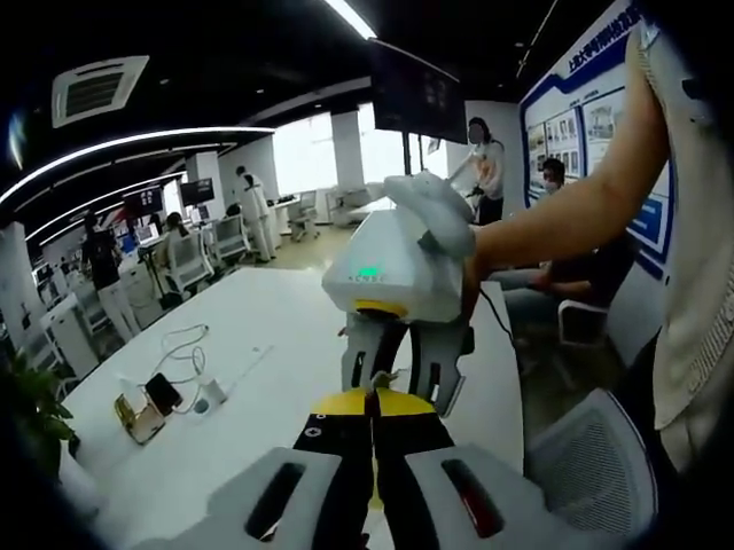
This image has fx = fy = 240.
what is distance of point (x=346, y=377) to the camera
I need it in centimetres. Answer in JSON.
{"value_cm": 16.9}
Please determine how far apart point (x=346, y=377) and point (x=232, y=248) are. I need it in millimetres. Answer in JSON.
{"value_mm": 3269}
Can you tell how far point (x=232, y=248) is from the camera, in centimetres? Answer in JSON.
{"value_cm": 283.4}
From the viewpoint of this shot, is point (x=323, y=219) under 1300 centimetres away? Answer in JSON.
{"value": true}
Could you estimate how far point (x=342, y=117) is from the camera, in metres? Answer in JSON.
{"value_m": 4.304}
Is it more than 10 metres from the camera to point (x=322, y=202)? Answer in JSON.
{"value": false}
